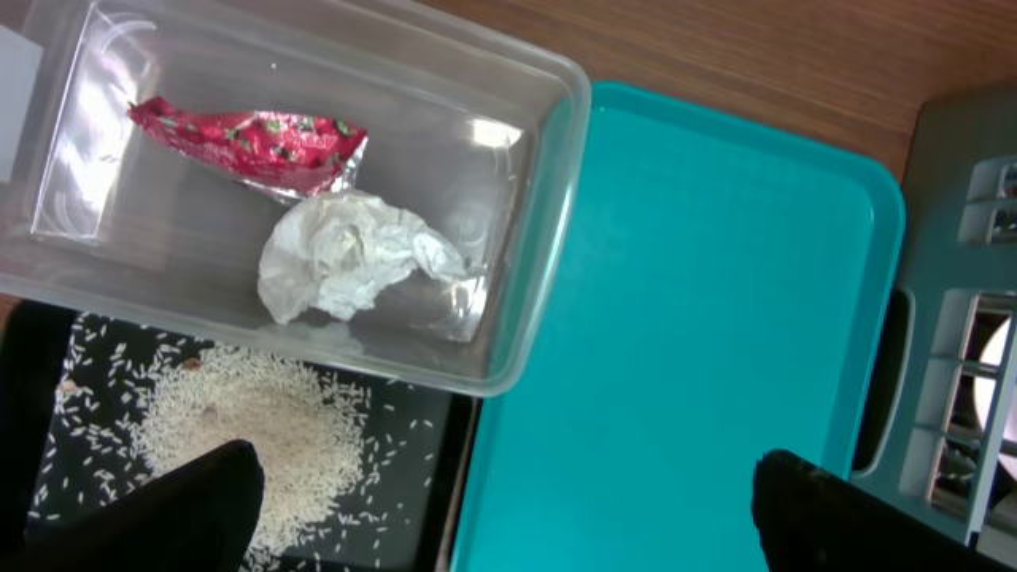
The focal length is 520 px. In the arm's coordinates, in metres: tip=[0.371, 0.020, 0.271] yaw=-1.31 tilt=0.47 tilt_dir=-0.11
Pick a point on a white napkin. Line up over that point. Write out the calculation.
White napkin: at (347, 245)
Spot straight below the gripper: (438, 328)
Offset right in the picture: about -0.059 m
Offset up in the picture: about 0.056 m
Picture right, in the arm's axes = (cos(yaw), sin(yaw)) = (cos(-1.31), sin(-1.31)) = (0.258, -0.966)
Picture up, in the arm's axes = (-sin(yaw), cos(yaw)) = (0.966, 0.258)
Move = offset right * picture right + offset up * picture up = -0.059 * (0.258, -0.966) + 0.056 * (0.966, 0.258) = (0.039, 0.071) m
Goal = tip + move = (0.371, 0.020) + (0.039, 0.071) = (0.410, 0.091) m
Length of the move = sqrt(0.039^2 + 0.071^2) = 0.081 m
Lined up before the move (within 0.02 m)? 0.081 >= 0.02, so no
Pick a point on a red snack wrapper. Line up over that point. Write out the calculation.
Red snack wrapper: at (291, 153)
Spot straight below the gripper: (438, 328)
Offset right in the picture: about -0.096 m
Offset up in the picture: about 0.115 m
Picture right, in the arm's axes = (cos(yaw), sin(yaw)) = (cos(-1.31), sin(-1.31)) = (0.258, -0.966)
Picture up, in the arm's axes = (-sin(yaw), cos(yaw)) = (0.966, 0.258)
Move = offset right * picture right + offset up * picture up = -0.096 * (0.258, -0.966) + 0.115 * (0.966, 0.258) = (0.086, 0.122) m
Goal = tip + move = (0.371, 0.020) + (0.086, 0.122) = (0.457, 0.142) m
Length of the move = sqrt(0.086^2 + 0.122^2) = 0.149 m
Lined up before the move (within 0.02 m)? 0.149 >= 0.02, so no
